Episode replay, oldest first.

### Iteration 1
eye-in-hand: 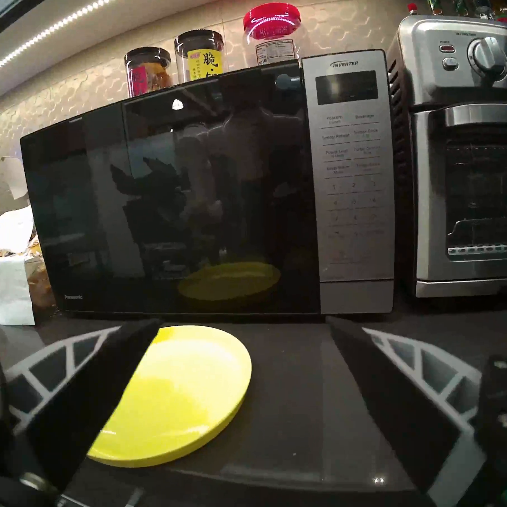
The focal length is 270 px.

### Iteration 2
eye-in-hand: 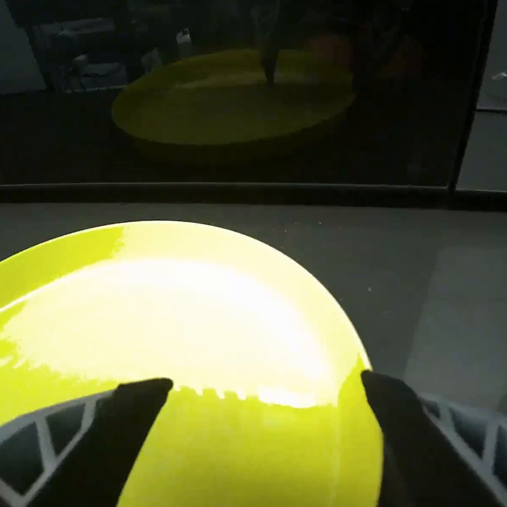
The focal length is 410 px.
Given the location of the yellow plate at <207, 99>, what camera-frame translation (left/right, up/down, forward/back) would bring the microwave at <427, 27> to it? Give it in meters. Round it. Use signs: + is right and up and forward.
[-0.09, -0.02, 0.03]

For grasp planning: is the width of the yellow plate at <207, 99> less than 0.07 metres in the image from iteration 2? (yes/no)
yes

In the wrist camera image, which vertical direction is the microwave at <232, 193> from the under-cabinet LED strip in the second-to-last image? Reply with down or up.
down

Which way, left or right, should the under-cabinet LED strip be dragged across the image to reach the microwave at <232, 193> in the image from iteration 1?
right

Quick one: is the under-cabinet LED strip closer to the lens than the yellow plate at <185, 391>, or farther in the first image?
farther

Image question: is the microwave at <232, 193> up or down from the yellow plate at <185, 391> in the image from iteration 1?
up

